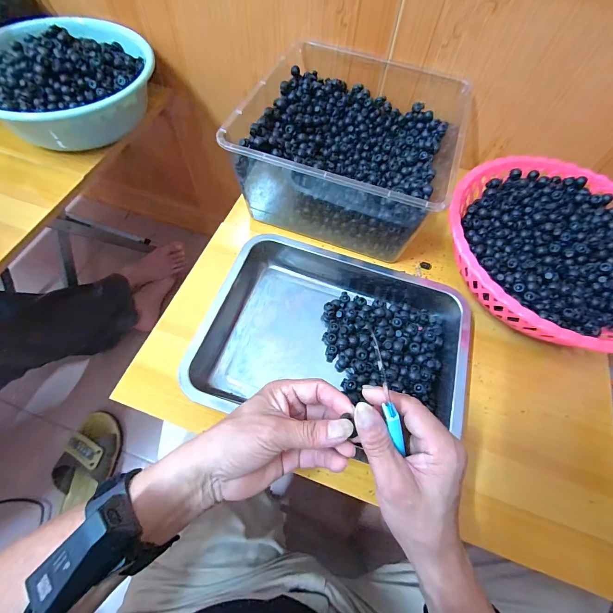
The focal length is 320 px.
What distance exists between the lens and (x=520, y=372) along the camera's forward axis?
43.0 centimetres

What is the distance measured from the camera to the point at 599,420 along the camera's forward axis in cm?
39.7

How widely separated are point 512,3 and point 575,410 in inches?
20.86

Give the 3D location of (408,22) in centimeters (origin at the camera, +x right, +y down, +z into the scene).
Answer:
(14.9, -41.5, 46.9)

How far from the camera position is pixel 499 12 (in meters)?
0.428

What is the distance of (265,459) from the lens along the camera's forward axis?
0.817 ft

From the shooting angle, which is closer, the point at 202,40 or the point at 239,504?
the point at 239,504

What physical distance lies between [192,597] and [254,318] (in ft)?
1.022

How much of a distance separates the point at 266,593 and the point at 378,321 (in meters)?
0.334

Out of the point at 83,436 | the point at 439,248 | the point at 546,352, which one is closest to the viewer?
the point at 546,352

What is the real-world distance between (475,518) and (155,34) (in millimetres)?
911

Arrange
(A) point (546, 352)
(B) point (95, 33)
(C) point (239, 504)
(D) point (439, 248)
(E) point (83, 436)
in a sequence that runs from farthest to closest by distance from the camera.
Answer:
(E) point (83, 436) → (B) point (95, 33) → (D) point (439, 248) → (A) point (546, 352) → (C) point (239, 504)

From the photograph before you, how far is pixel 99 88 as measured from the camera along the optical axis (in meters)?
0.532

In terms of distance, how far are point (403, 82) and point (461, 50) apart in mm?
90

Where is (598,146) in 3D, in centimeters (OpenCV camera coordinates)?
(46.7, -25.5, 51.3)

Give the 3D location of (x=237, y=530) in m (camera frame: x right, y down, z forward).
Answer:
(-0.081, 0.265, 0.379)

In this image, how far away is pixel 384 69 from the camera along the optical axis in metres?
0.527

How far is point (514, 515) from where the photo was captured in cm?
35.1

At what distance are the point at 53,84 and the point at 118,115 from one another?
93 mm

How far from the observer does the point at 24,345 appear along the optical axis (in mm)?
674

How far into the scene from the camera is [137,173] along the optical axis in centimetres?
107.3

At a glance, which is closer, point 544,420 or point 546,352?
point 544,420

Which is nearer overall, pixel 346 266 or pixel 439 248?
pixel 346 266
